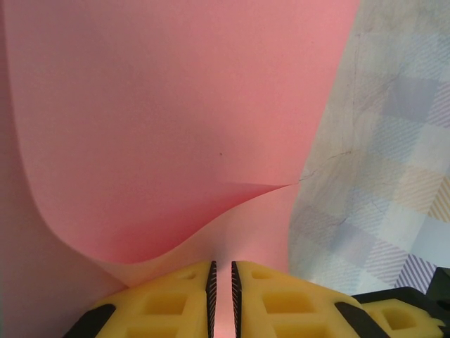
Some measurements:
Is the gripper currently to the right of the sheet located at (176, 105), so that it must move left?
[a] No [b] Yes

b

